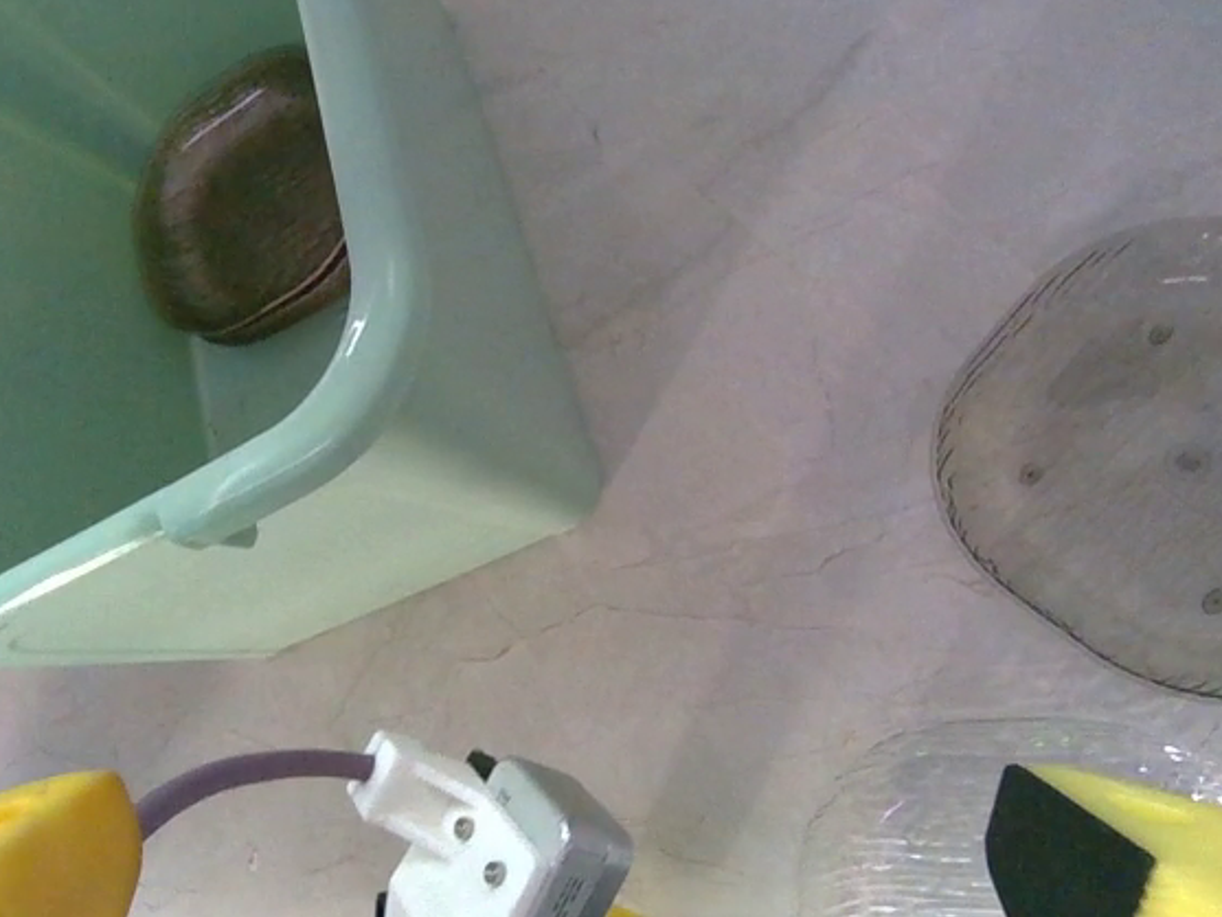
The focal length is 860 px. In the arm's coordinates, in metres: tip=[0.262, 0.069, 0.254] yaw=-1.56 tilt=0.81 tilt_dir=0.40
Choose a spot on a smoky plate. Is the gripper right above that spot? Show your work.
Smoky plate: at (1128, 466)
Where the gripper would land: (818, 757)
Offset right in the image ≈ 0.111 m
Offset up in the image ≈ 0.093 m
Image right, in the arm's axes = (cos(yaw), sin(yaw)) = (cos(-1.56), sin(-1.56)) = (0.011, -1.000)
Image up, in the arm's axes = (-sin(yaw), cos(yaw)) = (1.000, 0.011)
Move = offset right × image right + offset up × image up = 0.111 × (0.011, -1.000) + 0.093 × (1.000, 0.011) = (0.094, -0.110) m
New position = tip + move = (0.262, 0.069) + (0.094, -0.110) = (0.356, -0.041) m
Length of the move = √(0.094² + (-0.110)²) = 0.145 m
Lined up (within 0.02 m)? 0.145 ≥ 0.02, so no
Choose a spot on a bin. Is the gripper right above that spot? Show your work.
Bin: at (406, 378)
Where the gripper would land: (818, 757)
Offset right in the image ≈ -0.057 m
Offset up in the image ≈ 0.083 m
Image right, in the arm's axes = (cos(yaw), sin(yaw)) = (cos(-1.56), sin(-1.56)) = (0.011, -1.000)
Image up, in the arm's axes = (-sin(yaw), cos(yaw)) = (1.000, 0.011)
Move = offset right × image right + offset up × image up = -0.057 × (0.011, -1.000) + 0.083 × (1.000, 0.011) = (0.082, 0.058) m
New position = tip + move = (0.262, 0.069) + (0.082, 0.058) = (0.344, 0.127) m
Length of the move = √(0.082² + 0.058²) = 0.100 m
Lined up (within 0.02 m)? 0.100 ≥ 0.02, so no
